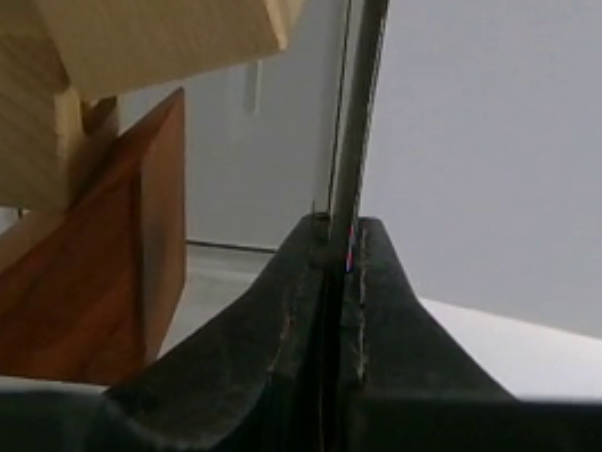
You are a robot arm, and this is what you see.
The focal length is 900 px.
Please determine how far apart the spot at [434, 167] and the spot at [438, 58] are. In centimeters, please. roughly 11 centimeters
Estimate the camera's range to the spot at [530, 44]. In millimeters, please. roughly 606 millimeters
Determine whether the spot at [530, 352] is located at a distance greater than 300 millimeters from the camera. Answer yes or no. yes
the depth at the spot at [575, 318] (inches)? roughly 33 inches
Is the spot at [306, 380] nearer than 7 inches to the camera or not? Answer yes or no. yes
